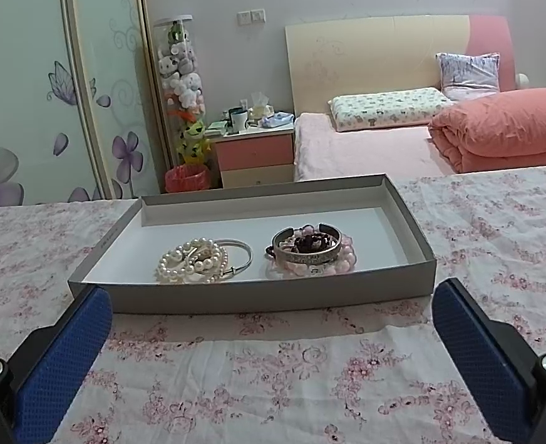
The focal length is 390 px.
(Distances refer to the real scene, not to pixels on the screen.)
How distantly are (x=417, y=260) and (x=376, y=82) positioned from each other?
2078mm

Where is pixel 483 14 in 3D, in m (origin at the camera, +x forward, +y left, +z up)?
(1.955, -1.375, 1.290)

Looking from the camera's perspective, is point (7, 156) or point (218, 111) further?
point (218, 111)

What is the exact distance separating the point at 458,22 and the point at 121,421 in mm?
2524

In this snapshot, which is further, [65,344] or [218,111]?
[218,111]

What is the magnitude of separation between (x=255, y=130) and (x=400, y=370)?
1996mm

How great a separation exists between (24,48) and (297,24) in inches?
62.02

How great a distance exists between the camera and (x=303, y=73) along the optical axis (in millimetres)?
2173

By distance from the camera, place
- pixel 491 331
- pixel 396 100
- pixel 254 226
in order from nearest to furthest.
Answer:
pixel 491 331 → pixel 254 226 → pixel 396 100

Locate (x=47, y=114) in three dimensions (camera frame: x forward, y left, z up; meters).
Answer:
(1.303, 0.900, 0.402)

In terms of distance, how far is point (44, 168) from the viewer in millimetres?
1295

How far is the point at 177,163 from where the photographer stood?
2493 millimetres

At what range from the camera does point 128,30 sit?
6.347ft

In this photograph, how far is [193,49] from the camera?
2214mm

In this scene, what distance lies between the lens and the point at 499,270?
30.9 cm

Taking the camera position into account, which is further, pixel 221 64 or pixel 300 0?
pixel 221 64

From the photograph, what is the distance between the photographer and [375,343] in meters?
0.268

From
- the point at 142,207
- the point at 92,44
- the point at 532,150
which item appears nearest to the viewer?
the point at 142,207

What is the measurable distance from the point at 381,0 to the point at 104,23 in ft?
5.286

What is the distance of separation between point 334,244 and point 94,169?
1587 millimetres

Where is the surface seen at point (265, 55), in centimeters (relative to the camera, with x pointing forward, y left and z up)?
(220.8, 4.8, 101.3)

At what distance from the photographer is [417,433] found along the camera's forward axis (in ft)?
0.631

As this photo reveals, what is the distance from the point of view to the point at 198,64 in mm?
2257
